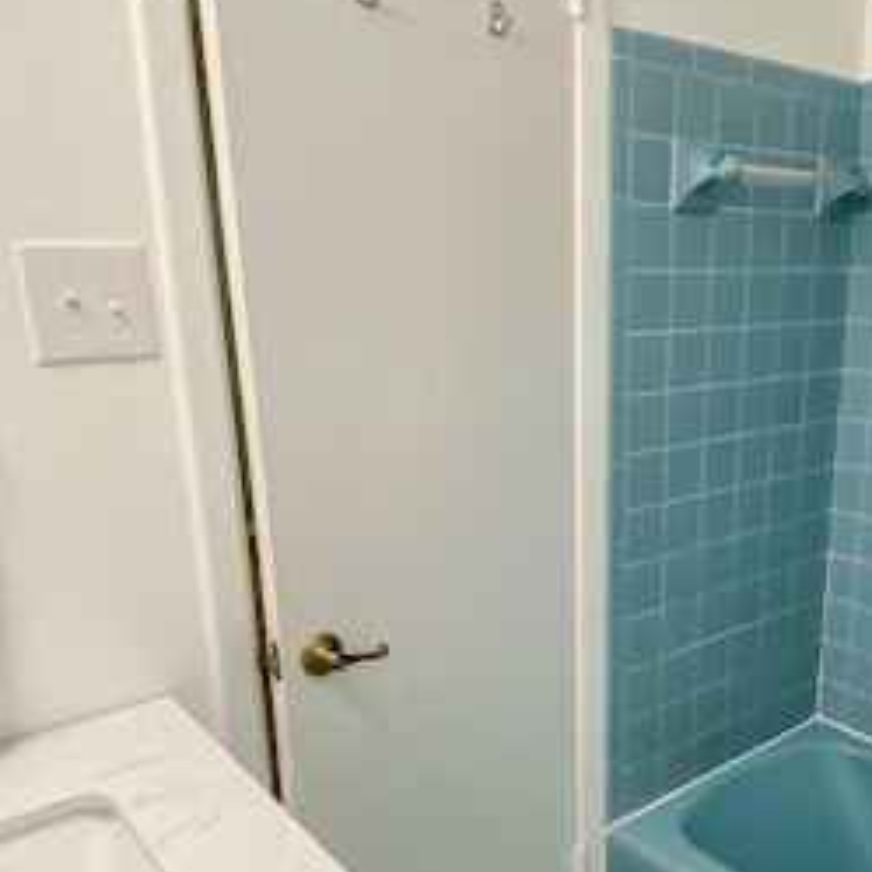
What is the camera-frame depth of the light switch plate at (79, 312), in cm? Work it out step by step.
Edge pixels: (23, 303), (156, 303)
Physical size parallel to the image plane ≈ 15.3 cm
Size in the image = 156 - 23 = 133 px
Focal length ≈ 900 px
Depth = focal length × physical size / size in the image = 900 × 15.3 / 133 = 103.5 cm
